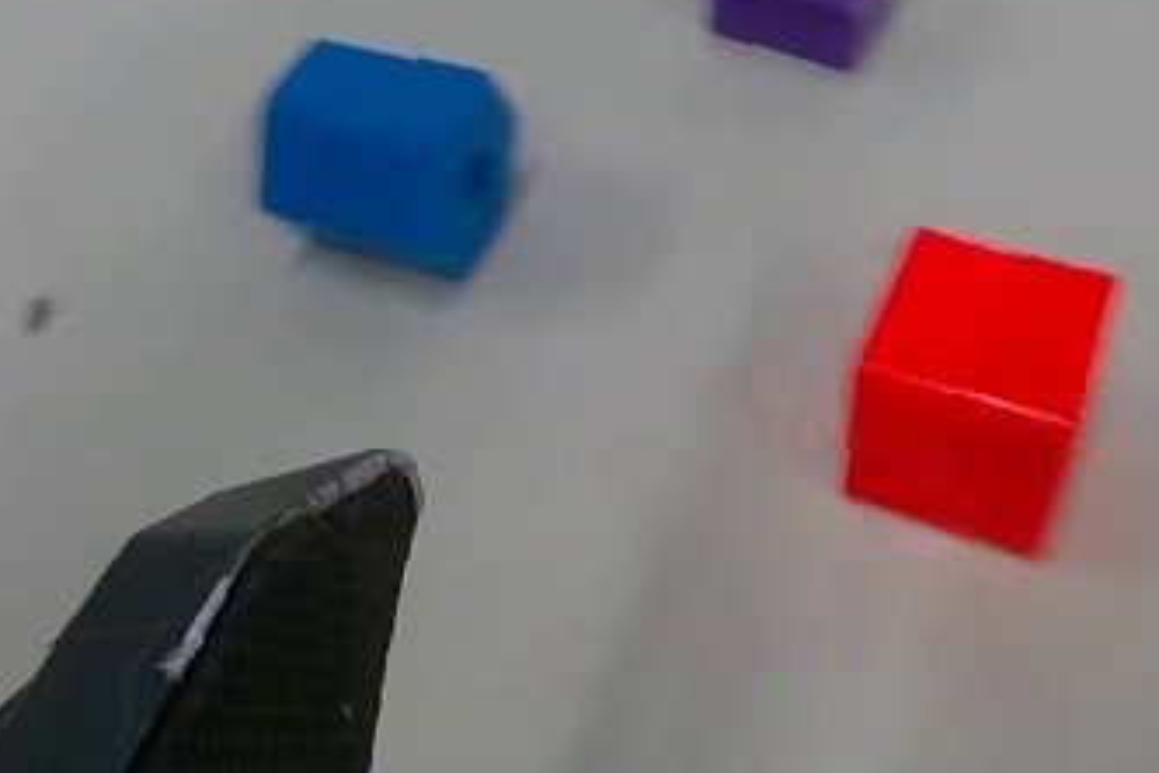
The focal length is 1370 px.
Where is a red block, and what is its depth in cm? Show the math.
Pixel: (979, 388)
Endpoints: (935, 525), (1006, 249)
Size in pixels = √((1006 − 935)² + (525 − 249)²) = 285 px
Real size ≈ 3.8 cm
Distance from the camera = focal length × real size / size in pixels = 1370 × 3.8 / 285 = 18.3 cm
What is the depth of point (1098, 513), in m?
0.187
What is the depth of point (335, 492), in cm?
8.7
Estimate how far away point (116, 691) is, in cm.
6.4
